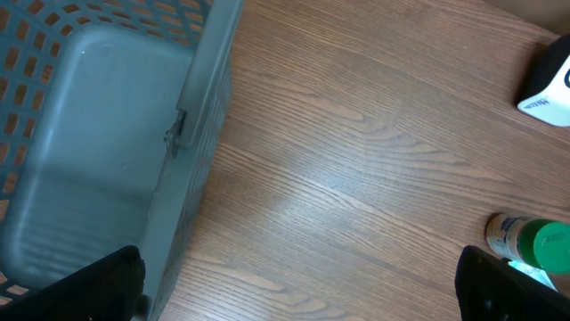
measured fingertip distance to the round lid: 439 mm
fingertip-to-basket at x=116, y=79 lateral offset: left 241 mm
